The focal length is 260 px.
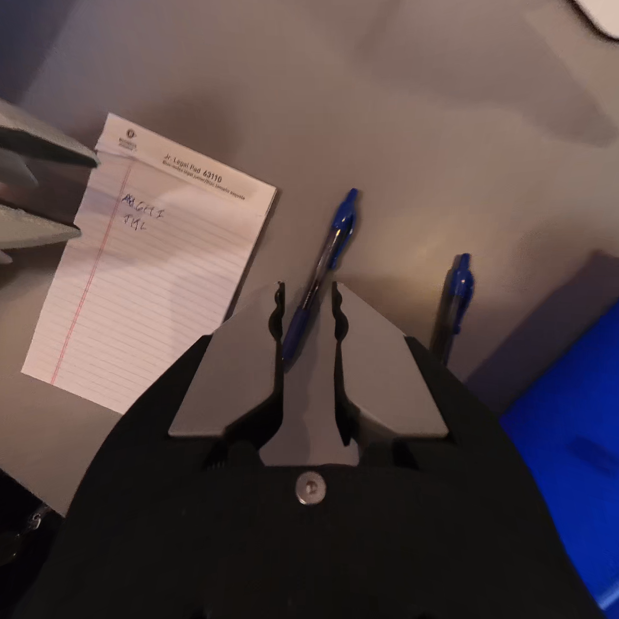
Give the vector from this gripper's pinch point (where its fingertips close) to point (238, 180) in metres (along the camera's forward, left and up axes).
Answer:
(0.031, 0.050, 0.076)

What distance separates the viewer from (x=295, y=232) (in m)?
0.19

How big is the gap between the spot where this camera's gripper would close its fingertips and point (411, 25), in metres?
0.18

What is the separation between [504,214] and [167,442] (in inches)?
8.87

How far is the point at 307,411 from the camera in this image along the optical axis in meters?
0.20

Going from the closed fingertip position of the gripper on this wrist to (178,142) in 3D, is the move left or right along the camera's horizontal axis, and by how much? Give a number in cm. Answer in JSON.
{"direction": "left", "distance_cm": 9.2}

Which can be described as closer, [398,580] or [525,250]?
[398,580]

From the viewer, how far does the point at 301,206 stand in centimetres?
18.4

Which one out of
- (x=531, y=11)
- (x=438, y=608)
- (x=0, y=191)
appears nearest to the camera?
(x=438, y=608)

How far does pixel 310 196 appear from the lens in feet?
0.60

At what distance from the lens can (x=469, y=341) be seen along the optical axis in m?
0.19

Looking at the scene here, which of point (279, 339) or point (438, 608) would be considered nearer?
point (438, 608)

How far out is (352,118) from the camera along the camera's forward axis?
17.7 centimetres

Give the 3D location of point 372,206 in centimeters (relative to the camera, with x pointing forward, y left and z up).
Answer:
(18.2, -4.4, 7.2)

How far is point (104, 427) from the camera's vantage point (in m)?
0.21

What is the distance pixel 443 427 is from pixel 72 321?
0.841ft

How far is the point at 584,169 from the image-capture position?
17.2 cm

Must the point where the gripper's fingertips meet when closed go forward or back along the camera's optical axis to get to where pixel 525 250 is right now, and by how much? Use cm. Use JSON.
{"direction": "forward", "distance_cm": 2.7}

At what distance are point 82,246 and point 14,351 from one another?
4.10 inches

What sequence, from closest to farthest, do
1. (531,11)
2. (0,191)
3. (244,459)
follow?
(244,459) → (531,11) → (0,191)

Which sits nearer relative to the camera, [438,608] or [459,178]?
[438,608]

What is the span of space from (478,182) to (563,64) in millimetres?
86

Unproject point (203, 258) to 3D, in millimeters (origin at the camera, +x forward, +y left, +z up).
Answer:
(190, 78, 37)

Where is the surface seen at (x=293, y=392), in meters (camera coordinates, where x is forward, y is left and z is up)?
(0.199, 0.012, -0.063)

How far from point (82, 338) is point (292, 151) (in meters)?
0.21

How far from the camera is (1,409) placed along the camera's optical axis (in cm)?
21.3

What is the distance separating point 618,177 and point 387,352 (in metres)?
0.22
